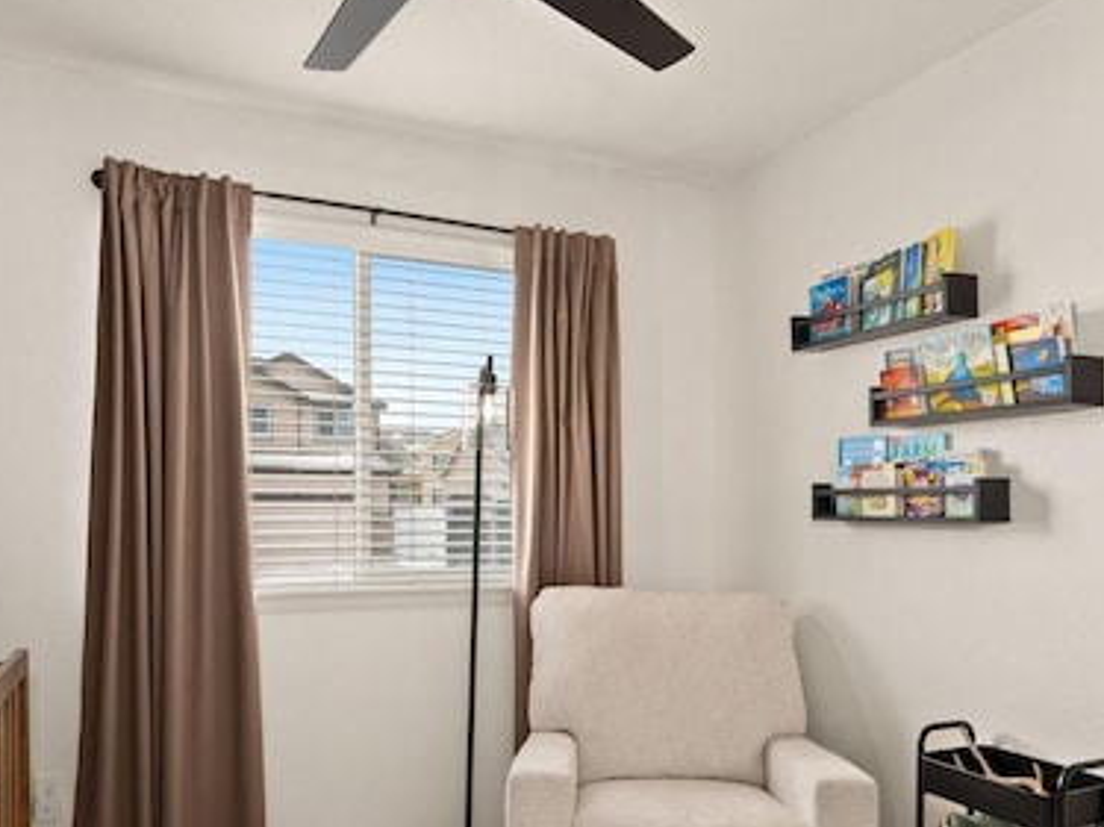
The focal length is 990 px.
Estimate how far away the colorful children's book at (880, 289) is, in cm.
276.0
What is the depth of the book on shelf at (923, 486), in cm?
265.3
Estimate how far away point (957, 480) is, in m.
2.527
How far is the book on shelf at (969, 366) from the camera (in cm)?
249.8
